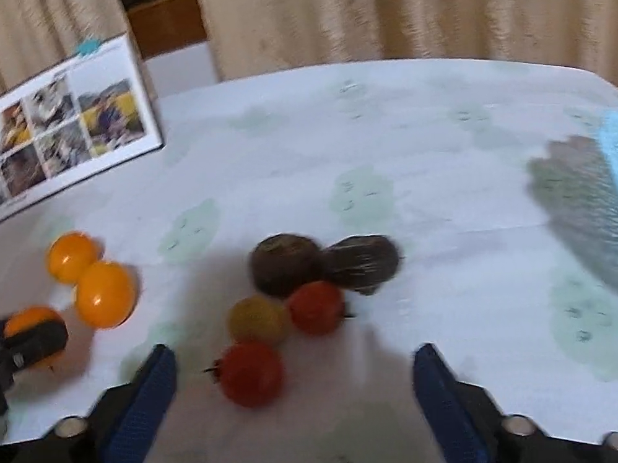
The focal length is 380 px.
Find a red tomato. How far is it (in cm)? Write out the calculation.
Pixel: (317, 308)
Opposite edges: (290, 318), (344, 299)
Span in pixels = √((344 - 290)² + (318 - 299)²) = 57 px
True span ≈ 2.6 cm
Distance from the camera = focal length · true span / span in pixels = 380 · 2.6 / 57 = 17.3 cm
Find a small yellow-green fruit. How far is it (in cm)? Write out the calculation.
Pixel: (259, 319)
Opposite edges: (228, 316), (289, 323)
Span in pixels = √((289 - 228)² + (323 - 316)²) = 61 px
True span ≈ 2.9 cm
Distance from the camera = focal length · true span / span in pixels = 380 · 2.9 / 61 = 18.1 cm
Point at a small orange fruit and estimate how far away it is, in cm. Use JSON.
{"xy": [73, 252], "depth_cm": 24.1}
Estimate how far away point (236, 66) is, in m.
0.631
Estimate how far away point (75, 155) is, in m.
0.380
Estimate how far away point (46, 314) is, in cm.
17.4
